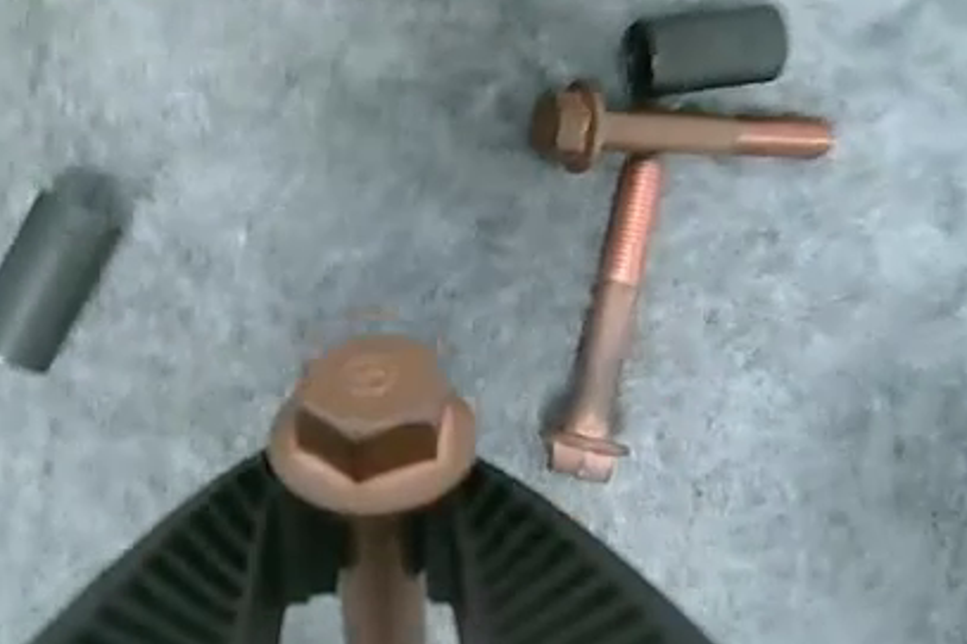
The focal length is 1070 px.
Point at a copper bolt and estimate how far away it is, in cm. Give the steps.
Pixel: (583, 450)
Endpoints: (577, 475), (662, 175)
Apparent size = √((662 − 577)² + (475 − 175)²) = 312 px
Actual size ≈ 7.3 cm
Depth = focal length × actual size / apparent size = 1070 × 7.3 / 312 = 25.0 cm
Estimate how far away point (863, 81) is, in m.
0.27
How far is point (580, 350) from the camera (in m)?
0.25
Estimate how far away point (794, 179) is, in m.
0.27
